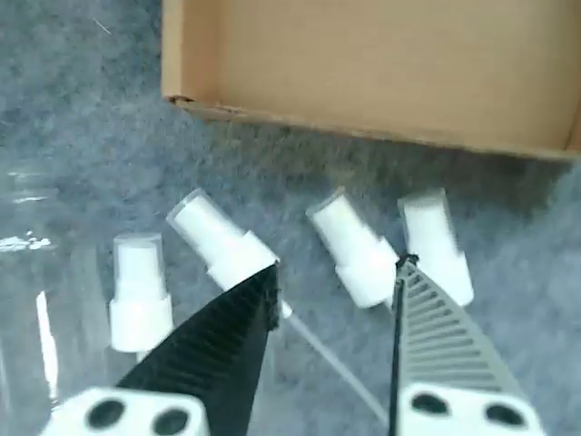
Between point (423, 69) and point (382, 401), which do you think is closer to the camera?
point (423, 69)

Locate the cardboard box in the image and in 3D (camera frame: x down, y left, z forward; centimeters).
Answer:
(381, 64), at (-5.7, -3.4, 15.3)

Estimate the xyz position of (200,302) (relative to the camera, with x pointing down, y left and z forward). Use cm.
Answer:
(3.5, 3.7, 17.0)

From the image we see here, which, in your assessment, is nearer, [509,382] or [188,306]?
[509,382]

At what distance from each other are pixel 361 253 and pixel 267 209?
0.135 feet

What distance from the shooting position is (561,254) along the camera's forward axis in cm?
16.5

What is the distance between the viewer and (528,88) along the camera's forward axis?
154 mm

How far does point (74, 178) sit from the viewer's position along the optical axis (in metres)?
0.16

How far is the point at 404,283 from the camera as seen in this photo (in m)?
0.12

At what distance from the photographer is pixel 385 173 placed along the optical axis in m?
0.16

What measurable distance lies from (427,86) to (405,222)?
2.03 inches

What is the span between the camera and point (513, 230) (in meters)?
0.16

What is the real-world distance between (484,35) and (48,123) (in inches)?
6.60

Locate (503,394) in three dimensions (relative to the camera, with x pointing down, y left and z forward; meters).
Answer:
(0.033, -0.040, 0.077)

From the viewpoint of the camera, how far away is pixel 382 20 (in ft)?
0.49

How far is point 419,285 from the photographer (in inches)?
4.58

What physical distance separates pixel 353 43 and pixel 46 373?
0.601 feet

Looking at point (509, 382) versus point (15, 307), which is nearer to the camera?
point (509, 382)
